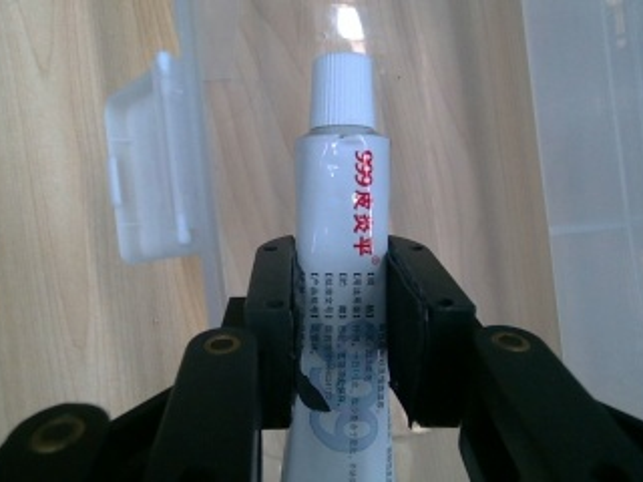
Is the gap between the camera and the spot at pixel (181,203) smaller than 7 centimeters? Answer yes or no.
No.
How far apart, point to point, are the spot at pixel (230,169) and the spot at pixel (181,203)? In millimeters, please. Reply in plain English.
A straight line from the spot at pixel (230,169) to the spot at pixel (181,203) would be 104 millimeters long.
